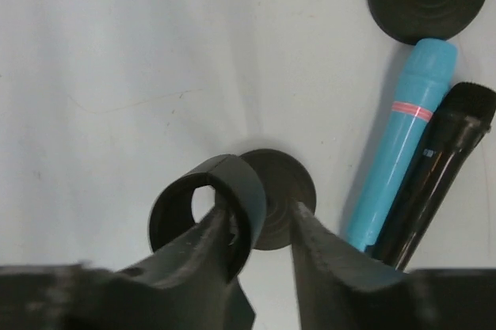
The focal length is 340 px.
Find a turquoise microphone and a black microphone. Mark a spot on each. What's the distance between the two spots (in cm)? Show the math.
Turquoise microphone: pixel (425, 76), depth ≈ 30.1 cm
Black microphone: pixel (458, 127), depth ≈ 30.1 cm
Difference across the image ≈ 5.4 cm
Depth difference = 30.1 - 30.1 = 0.0 cm
Straight-line distance = √(difference across the image² + depth difference²) = √(5.4² + 0.0²) = 5.4 cm
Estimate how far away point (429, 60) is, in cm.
30.1
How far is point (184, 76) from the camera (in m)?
0.38
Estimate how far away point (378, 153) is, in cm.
33.2
